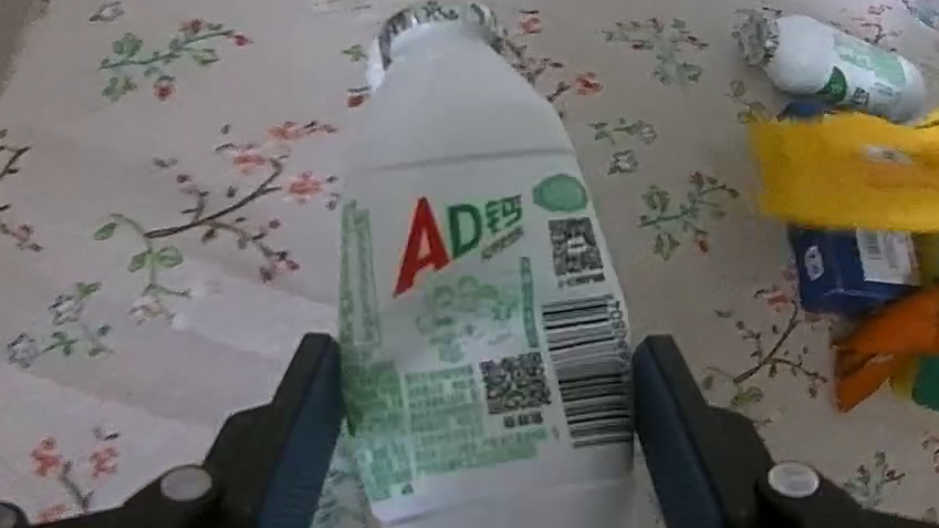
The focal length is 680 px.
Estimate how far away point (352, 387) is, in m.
0.112
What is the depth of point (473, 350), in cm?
10.8
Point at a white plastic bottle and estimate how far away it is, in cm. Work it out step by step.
Position in the image: (487, 343)
Edges: (340, 322), (624, 304)
Span in pixels = √((624 - 340)² + (322 - 304)²) = 285 px
True span ≈ 4.9 cm
Distance from the camera = focal length · true span / span in pixels = 680 · 4.9 / 285 = 11.7 cm
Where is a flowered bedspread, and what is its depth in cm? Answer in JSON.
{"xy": [136, 258], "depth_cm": 18.3}
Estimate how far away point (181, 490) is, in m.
0.073
